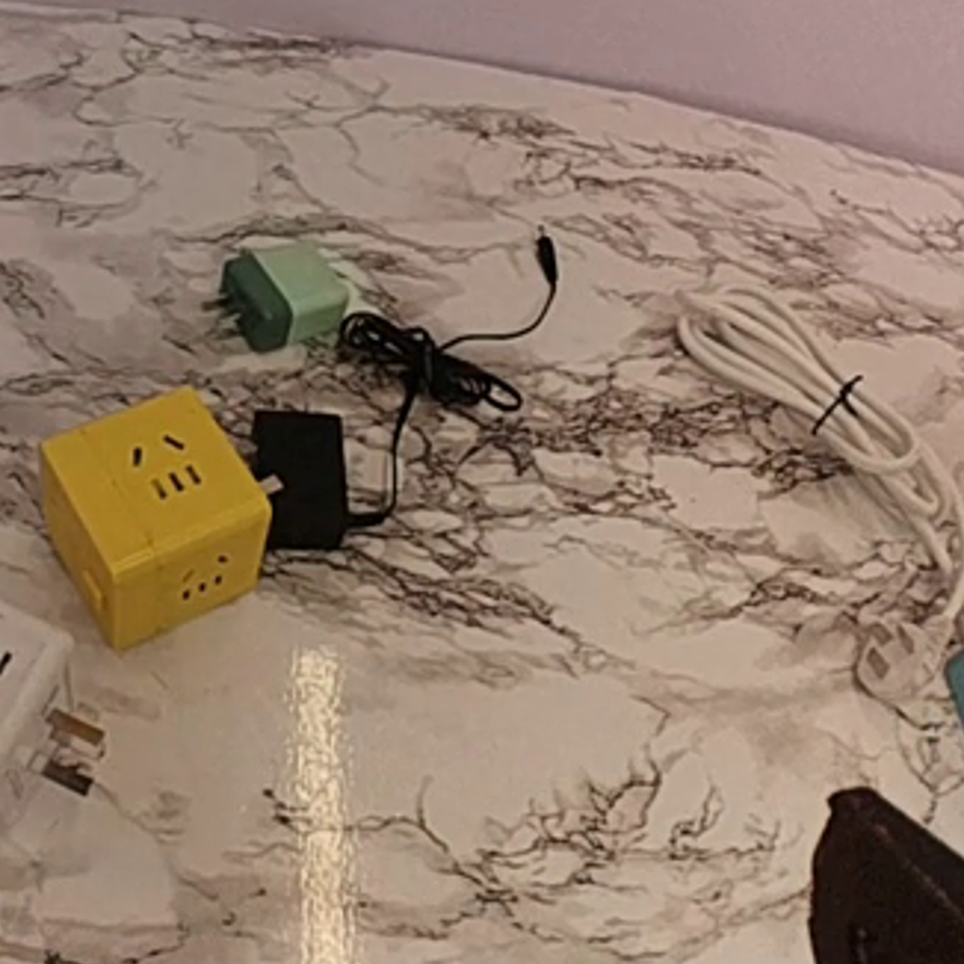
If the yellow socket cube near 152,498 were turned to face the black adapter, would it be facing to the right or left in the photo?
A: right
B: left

A

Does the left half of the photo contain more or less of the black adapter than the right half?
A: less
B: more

B

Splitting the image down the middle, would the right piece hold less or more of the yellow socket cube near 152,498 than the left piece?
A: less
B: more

A

